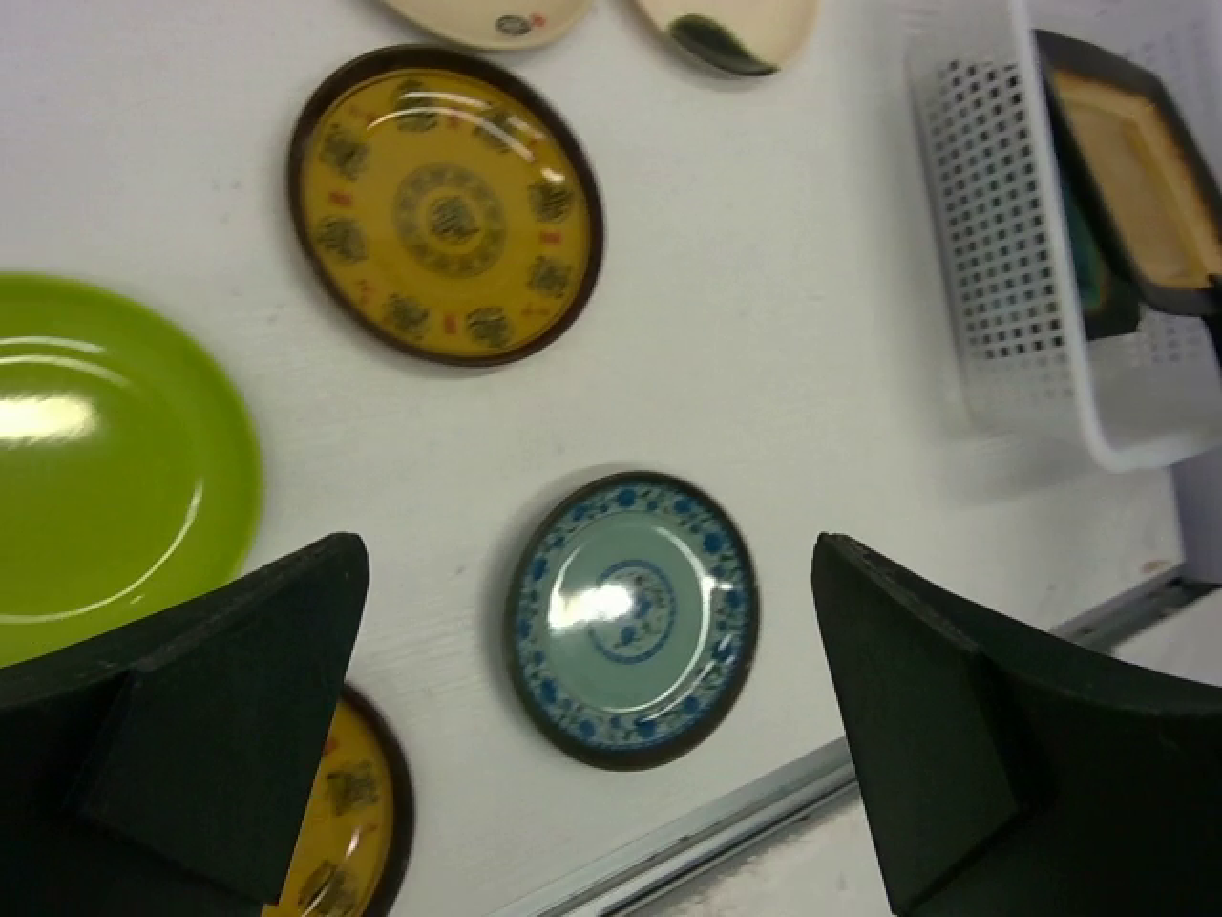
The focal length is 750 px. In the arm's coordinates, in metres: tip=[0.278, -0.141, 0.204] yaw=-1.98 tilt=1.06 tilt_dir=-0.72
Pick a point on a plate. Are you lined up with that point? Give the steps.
Plate: at (634, 597)
Spot straight below the gripper: (379, 546)
Error right in the picture ≈ 0.131 m
Error up in the picture ≈ -0.027 m
Picture right, in the arm's axes = (cos(yaw), sin(yaw)) = (cos(-1.98), sin(-1.98)) = (-0.398, -0.917)
Picture up, in the arm's axes = (-sin(yaw), cos(yaw)) = (0.917, -0.398)
Move = error right * picture right + error up * picture up = 0.131 * (-0.398, -0.917) + (-0.027) * (0.917, -0.398) = (-0.077, -0.109) m
Target = tip + move = (0.278, -0.141) + (-0.077, -0.109) = (0.201, -0.250) m
Length of the move = sqrt((-0.077)^2 + (-0.109)^2) = 0.133 m
Lined up (within 0.02 m)? 0.133 >= 0.02, so no
